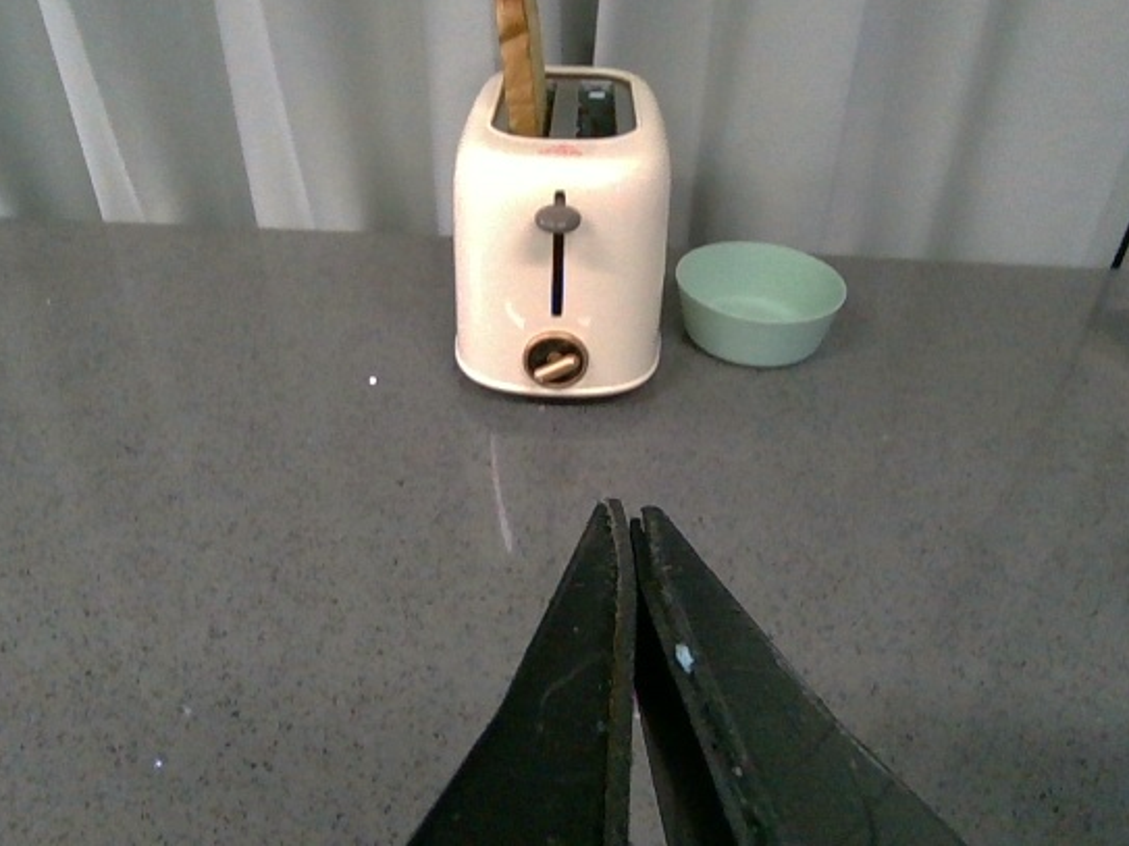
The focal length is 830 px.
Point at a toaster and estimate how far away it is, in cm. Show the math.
Location: (560, 213)
Opposite edges: (454, 231), (666, 231)
Apparent span = 666 - 454 = 212 px
True span ≈ 12.3 cm
Distance from the camera = focal length * true span / apparent span = 830 * 12.3 / 212 = 48.2 cm
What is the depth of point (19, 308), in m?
0.650
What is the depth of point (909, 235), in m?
0.739
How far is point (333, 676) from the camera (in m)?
0.364
